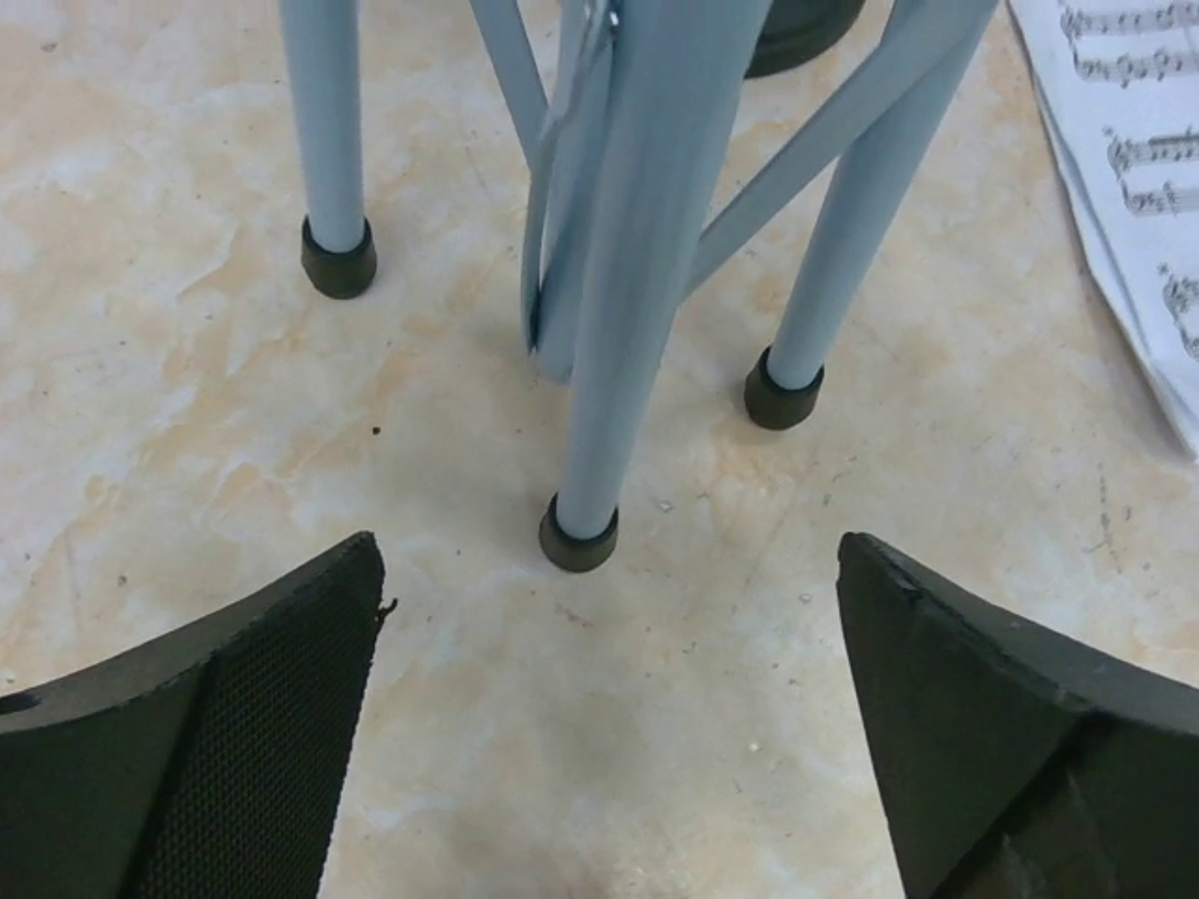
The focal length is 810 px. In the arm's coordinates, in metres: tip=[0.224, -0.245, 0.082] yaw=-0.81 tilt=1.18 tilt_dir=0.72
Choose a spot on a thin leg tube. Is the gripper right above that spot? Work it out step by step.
Thin leg tube: pixel (847, 223)
Spot straight below the gripper: (586, 601)
Offset right in the picture ≈ 0.048 m
Offset up in the picture ≈ 0.068 m
Picture right, in the arm's axes = (cos(yaw), sin(yaw)) = (cos(-0.81), sin(-0.81)) = (0.689, -0.724)
Picture up, in the arm's axes = (-sin(yaw), cos(yaw)) = (0.724, 0.689)
Move = offset right × picture right + offset up × picture up = 0.048 × (0.689, -0.724) + 0.068 × (0.724, 0.689) = (0.082, 0.012) m
Goal = tip + move = (0.224, -0.245) + (0.082, 0.012) = (0.306, -0.233) m
Length of the move = √(0.082² + 0.012²) = 0.083 m
Lined up (within 0.02 m)? 0.083 ≥ 0.02, so no
